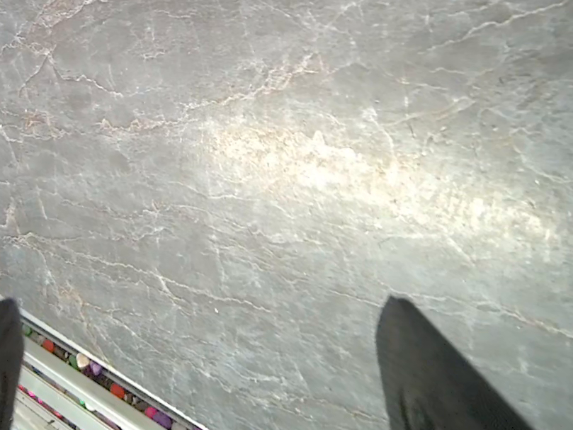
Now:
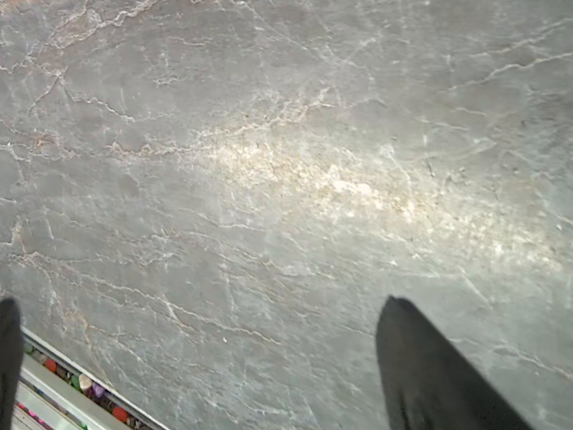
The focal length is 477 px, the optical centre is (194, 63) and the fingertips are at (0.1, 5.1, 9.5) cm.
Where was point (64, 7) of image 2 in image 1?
out of view
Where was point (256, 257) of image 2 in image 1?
[245, 226]
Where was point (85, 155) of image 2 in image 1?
[75, 133]
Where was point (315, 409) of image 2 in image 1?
[305, 374]
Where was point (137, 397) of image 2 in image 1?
[132, 371]
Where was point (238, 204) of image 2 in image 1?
[226, 175]
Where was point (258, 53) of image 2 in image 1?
[242, 22]
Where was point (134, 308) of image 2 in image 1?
[128, 283]
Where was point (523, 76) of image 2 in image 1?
[500, 33]
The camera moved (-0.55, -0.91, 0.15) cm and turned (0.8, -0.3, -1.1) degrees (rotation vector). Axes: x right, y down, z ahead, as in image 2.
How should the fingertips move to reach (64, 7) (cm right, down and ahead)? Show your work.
In image 1: out of view, so can't triangulate
Depth ≈ 26.5 cm
Right of the camera ≈ -7.3 cm
Down from the camera ≈ -2.9 cm
Offset = (right, down, depth) − fingertips = (-7.3, -2.9, 26.5) − (0.1, 5.1, 9.5) = (-7.4, -8.0, 17.0) cm
Between the fingers? no
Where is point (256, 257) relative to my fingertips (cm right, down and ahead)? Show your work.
In image 1: (245, 226)
Lens distortion: small, but non-square pixels can throw off triangulation
Depth ≈ 23.1 cm
Right of the camera ≈ 3.0 cm
Down from the camera ≈ 8.8 cm
Offset = (right, down, depth) − fingertips = (3.0, 8.8, 23.1) − (0.1, 5.1, 9.5) = (2.9, 3.7, 13.6) cm
Between the fingers? no
